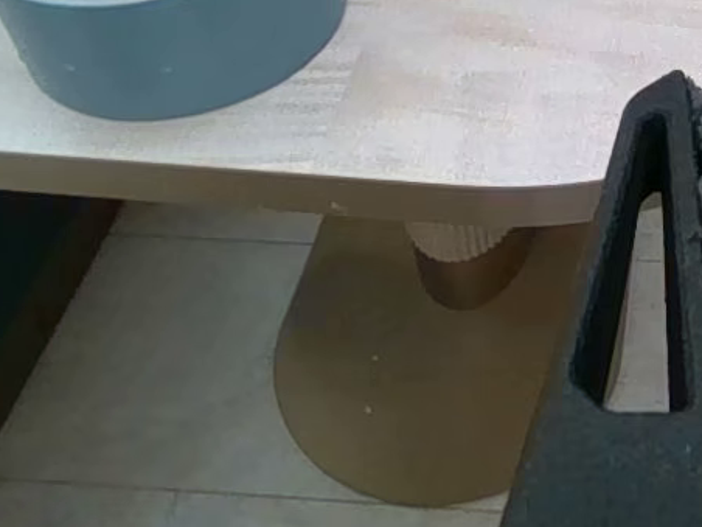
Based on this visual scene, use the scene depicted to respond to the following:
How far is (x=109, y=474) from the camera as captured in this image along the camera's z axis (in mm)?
1166

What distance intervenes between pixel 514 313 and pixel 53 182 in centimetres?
86.5

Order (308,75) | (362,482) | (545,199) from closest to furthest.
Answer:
(545,199), (308,75), (362,482)

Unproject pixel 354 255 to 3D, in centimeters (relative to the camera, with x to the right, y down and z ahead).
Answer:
(1.0, -1.2, 128.9)

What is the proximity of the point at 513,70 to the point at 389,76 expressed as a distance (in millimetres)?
45

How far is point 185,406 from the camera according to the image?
119.7 cm

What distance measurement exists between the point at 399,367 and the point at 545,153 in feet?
2.846

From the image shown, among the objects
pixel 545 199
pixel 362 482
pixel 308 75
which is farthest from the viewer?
pixel 362 482

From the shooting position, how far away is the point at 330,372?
1.193 meters

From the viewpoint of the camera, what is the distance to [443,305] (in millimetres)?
1214

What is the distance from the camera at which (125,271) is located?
4.375ft

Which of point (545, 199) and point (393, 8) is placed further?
point (393, 8)

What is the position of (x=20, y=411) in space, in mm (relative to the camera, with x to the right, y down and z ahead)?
(-347, 156, 1238)

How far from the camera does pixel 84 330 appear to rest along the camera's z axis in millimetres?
1291

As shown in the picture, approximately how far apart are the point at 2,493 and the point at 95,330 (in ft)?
0.661

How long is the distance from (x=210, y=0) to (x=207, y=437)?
88.2 cm

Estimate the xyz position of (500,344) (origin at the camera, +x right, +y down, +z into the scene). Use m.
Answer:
(0.174, 0.093, 1.163)

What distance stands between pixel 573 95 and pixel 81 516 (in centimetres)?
92.5

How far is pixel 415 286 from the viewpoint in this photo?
123.8 centimetres

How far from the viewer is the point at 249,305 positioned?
1.268 m

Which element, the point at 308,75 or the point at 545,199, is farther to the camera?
the point at 308,75

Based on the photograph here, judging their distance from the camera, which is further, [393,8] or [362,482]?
[362,482]

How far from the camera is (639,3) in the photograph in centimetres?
36.4
